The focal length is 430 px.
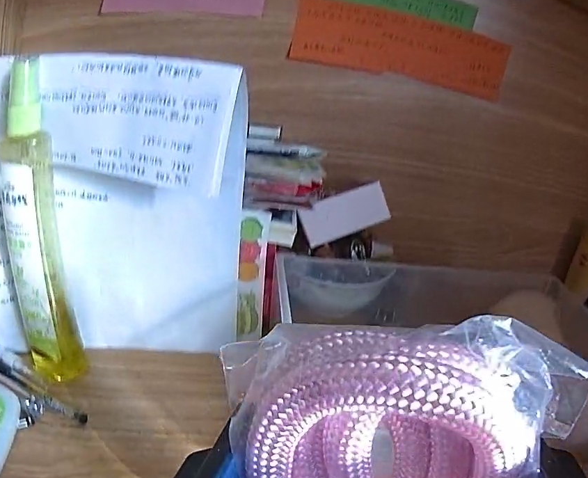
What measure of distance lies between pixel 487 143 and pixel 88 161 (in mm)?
363

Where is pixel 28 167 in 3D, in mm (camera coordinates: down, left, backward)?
(-47, 156, -214)

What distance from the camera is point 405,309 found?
352 mm

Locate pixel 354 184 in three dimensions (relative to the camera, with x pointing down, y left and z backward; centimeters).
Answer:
(-5.3, -5.8, -41.3)

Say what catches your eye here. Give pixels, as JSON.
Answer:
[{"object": "clear storage bin", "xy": [521, 297]}]

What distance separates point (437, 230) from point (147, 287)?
29.9 centimetres

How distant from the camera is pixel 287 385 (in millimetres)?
89

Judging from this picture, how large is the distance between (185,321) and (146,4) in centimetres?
27.1

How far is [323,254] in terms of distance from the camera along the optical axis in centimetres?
35.0

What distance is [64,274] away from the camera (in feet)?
0.87

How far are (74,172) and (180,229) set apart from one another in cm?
8.6

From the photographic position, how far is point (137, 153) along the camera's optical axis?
223mm

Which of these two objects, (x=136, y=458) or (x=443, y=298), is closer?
(x=136, y=458)

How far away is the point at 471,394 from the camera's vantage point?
0.08 metres

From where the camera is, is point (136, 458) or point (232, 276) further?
point (232, 276)

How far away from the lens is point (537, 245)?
18.01 inches

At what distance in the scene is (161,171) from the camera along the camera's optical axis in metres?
0.22
